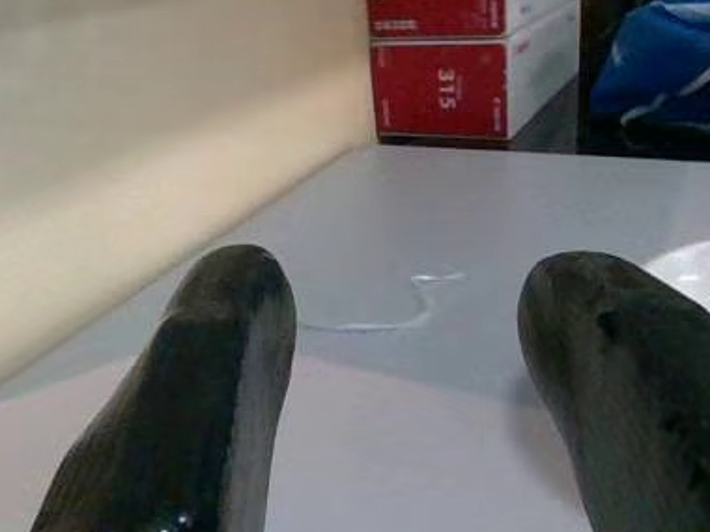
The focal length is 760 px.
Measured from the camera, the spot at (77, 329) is 49.2 centimeters away.
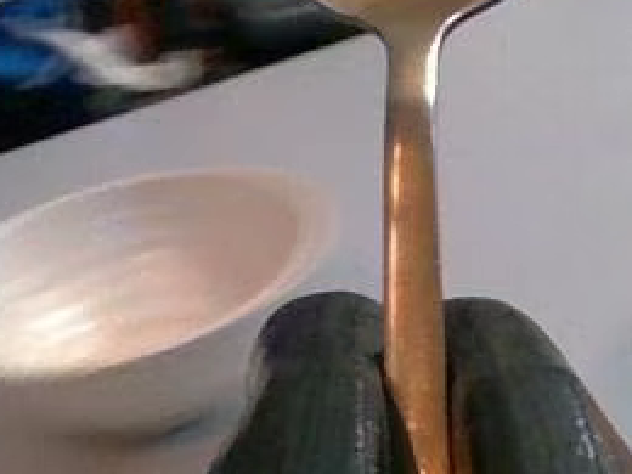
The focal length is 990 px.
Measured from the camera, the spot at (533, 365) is 8.1 centimeters away.
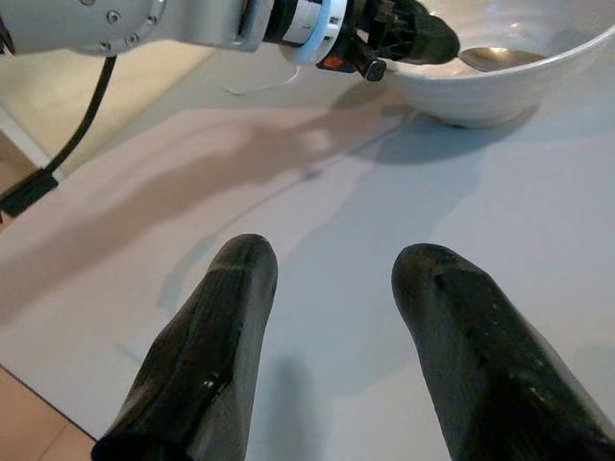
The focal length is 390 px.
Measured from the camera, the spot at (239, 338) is 6.3 centimeters away.
